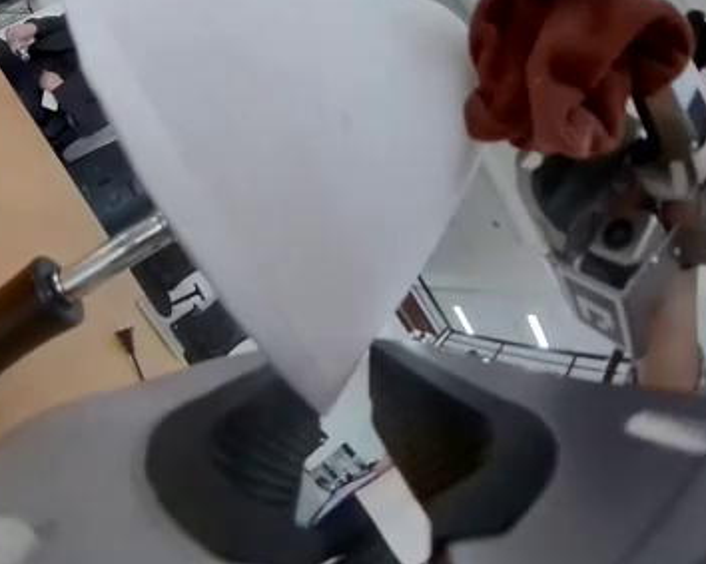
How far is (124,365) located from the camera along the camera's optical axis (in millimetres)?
368

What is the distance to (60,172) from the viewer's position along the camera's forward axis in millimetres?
442

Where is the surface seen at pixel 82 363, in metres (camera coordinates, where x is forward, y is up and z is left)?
(0.268, -0.109, 0.288)

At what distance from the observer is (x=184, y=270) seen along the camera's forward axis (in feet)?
7.269

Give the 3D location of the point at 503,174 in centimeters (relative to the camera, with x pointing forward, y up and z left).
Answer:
(488.1, 181.0, -275.1)

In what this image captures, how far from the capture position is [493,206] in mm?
5447

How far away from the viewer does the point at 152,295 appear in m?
1.833

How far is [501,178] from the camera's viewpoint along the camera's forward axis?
496.4cm

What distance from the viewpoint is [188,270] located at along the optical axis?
2232 mm

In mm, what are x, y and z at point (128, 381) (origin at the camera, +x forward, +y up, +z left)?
(353, -151, 293)

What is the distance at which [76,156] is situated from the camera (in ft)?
5.058

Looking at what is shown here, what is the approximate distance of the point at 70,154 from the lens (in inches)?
59.82
